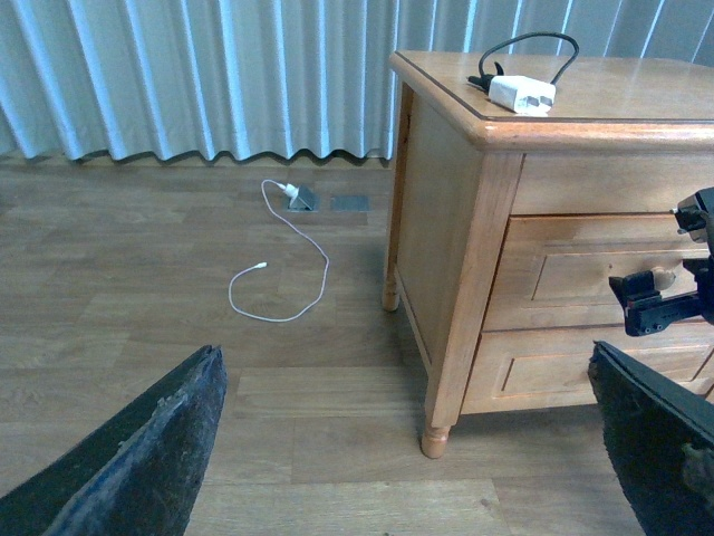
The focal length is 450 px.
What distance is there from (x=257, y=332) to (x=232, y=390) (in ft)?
0.521

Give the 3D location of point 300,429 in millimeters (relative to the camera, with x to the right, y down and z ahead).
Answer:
(-91, 251, 721)

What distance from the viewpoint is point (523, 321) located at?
20.37 inches

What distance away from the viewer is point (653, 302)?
0.443 m

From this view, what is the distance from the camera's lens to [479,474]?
0.657m

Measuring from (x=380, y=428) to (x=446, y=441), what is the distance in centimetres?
10.6

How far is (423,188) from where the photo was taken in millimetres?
625

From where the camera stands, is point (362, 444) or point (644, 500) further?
point (362, 444)

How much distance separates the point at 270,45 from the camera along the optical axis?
4.801 feet

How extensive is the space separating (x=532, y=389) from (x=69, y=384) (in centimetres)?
77.8

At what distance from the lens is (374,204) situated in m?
1.439

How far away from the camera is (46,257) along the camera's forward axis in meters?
1.136

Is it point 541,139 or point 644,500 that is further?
point 541,139

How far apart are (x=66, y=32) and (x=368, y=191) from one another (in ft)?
3.591

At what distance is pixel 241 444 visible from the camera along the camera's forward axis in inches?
27.28

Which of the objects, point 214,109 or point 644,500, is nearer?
point 644,500

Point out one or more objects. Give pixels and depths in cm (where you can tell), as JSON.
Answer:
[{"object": "charger", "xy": [523, 95], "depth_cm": 37.7}, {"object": "cabinet", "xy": [445, 257], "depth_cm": 52.5}, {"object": "pale blue-grey curtain", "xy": [201, 78], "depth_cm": 150.6}, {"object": "thin black cable", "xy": [533, 35]}]

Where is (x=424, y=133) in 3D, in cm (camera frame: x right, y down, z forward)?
(9.2, -19.1, 60.2)
